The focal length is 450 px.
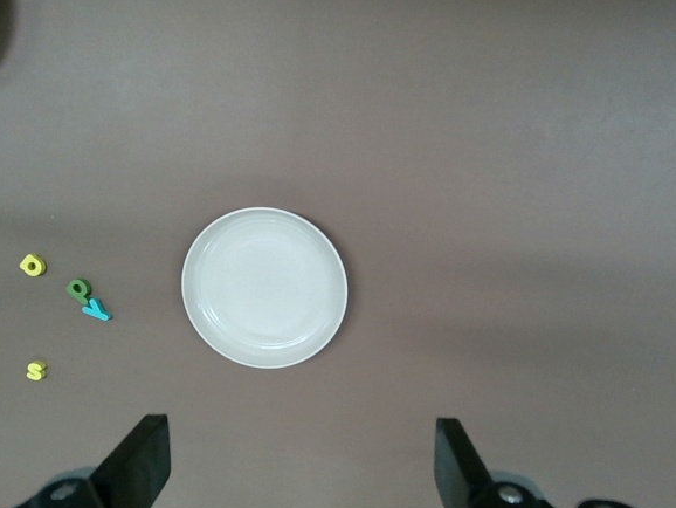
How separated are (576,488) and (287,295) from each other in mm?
457

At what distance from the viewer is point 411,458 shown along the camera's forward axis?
1.947 ft

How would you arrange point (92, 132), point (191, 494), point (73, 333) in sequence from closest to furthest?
point (92, 132), point (73, 333), point (191, 494)

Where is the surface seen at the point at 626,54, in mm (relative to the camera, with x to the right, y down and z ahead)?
(307, -213, 483)

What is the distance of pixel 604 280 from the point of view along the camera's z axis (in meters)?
0.53

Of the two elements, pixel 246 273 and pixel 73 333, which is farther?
pixel 73 333

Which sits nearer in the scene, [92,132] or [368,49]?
[368,49]

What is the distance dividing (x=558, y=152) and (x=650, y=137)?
100mm

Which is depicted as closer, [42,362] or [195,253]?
[195,253]

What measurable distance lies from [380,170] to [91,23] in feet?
1.20

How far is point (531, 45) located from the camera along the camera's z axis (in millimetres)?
487

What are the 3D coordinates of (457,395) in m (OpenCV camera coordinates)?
(0.152, 0.179, 0.571)

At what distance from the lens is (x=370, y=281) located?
0.55 meters

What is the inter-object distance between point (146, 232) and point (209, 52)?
22.4 centimetres

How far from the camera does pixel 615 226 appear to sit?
51.9 cm

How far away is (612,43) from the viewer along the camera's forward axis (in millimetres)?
482

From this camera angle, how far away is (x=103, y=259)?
0.56 m

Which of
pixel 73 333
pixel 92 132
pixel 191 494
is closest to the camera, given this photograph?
pixel 92 132

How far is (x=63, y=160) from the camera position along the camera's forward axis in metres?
0.54

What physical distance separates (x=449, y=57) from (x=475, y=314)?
0.29m

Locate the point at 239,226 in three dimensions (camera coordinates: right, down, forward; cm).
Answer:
(-11.7, -3.2, 53.5)

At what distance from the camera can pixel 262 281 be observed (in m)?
0.55

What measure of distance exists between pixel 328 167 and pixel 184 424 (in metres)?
0.39
